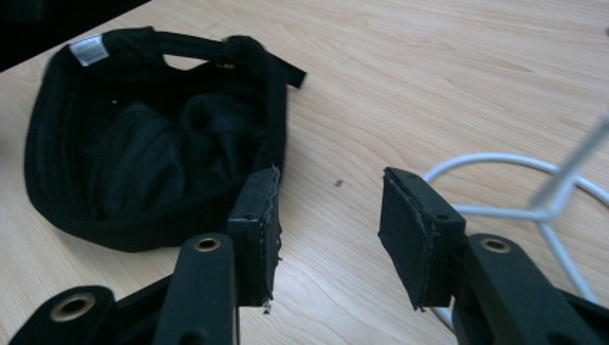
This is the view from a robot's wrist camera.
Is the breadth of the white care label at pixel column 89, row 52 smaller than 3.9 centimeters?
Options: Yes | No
Yes
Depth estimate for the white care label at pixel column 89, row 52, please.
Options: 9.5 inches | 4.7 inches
9.5 inches
